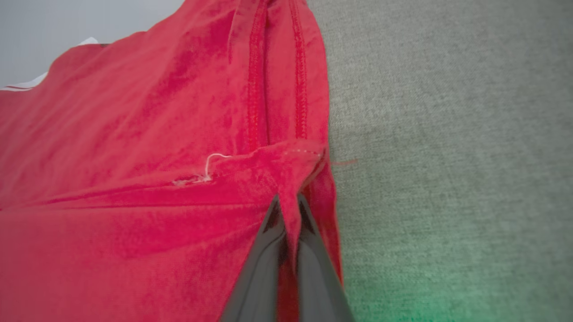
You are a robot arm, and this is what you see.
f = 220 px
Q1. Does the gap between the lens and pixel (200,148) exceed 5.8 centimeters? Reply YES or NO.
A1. YES.

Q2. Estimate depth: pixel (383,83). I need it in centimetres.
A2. 11.1

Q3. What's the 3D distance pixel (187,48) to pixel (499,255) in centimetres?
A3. 19.3

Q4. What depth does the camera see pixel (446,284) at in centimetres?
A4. 7.3

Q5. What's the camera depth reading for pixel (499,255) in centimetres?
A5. 7.2

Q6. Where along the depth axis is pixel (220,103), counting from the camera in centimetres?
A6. 12.9

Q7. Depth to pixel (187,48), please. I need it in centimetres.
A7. 14.5

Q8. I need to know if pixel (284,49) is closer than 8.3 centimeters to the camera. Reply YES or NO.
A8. NO.

